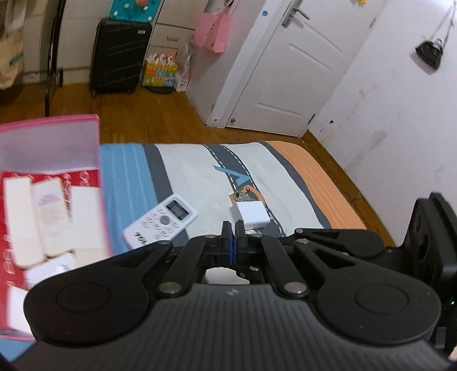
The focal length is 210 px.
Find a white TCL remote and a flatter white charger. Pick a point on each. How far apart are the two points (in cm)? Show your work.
White TCL remote: pixel (162, 223), depth ≈ 29.6 cm
Flatter white charger: pixel (253, 213), depth ≈ 37.1 cm
Gap across the image ≈ 13.9 cm
Depth gap = 37.1 − 29.6 = 7.5 cm
Distance = √(gap across the image² + depth gap²) = √(13.9² + 7.5²) = 15.8 cm
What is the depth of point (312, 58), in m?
1.27
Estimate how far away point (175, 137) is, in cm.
120.6
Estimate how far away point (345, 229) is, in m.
0.17
